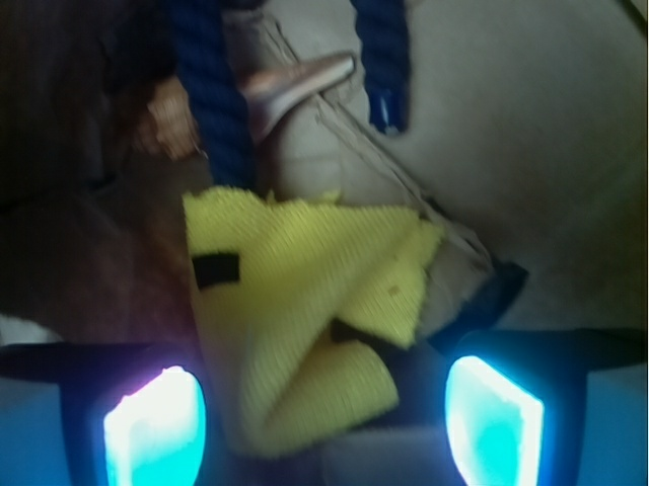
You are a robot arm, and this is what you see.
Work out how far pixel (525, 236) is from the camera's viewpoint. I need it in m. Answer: about 0.112 m
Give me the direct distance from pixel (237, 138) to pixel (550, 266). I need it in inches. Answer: about 4.5 in
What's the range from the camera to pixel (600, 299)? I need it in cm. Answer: about 11.1 cm
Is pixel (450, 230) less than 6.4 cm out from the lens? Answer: nope
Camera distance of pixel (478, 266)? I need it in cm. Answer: about 11.6 cm
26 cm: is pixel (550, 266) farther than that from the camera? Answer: nope
